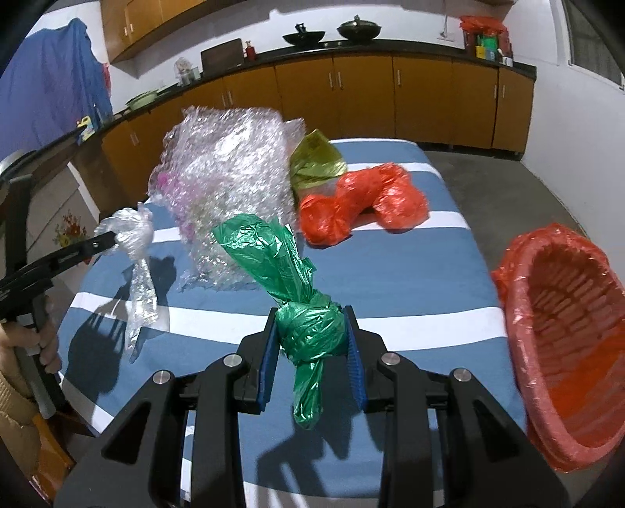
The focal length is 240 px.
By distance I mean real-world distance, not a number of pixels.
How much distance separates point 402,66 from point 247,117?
148.5cm

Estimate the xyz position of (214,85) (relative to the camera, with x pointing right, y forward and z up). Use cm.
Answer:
(-68.8, 129.4, 119.2)

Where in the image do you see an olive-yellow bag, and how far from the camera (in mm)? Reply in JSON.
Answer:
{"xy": [316, 160], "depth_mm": 264}

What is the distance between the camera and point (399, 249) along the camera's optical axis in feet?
0.715

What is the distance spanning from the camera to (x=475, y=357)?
0.428 feet

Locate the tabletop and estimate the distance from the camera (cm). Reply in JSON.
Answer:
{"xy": [390, 273], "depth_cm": 19.9}

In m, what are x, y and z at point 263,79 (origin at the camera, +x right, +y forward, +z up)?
(-0.321, 1.268, 1.155)

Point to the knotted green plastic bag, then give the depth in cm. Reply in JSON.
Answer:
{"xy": [305, 328], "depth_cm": 10.0}

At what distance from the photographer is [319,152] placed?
263 mm

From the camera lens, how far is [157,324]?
192mm

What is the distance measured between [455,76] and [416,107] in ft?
1.294

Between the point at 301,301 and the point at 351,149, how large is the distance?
14.26 inches

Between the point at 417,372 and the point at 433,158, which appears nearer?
the point at 417,372

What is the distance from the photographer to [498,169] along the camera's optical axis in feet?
4.176

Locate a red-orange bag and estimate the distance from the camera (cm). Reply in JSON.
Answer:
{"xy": [363, 203], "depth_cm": 24.0}

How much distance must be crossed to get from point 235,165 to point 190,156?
48 mm

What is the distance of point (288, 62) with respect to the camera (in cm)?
117.2

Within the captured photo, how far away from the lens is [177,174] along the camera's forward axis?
198mm

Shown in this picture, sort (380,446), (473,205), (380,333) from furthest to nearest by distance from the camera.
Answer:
(473,205)
(380,333)
(380,446)

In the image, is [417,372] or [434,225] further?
[434,225]

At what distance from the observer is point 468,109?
46.36 inches
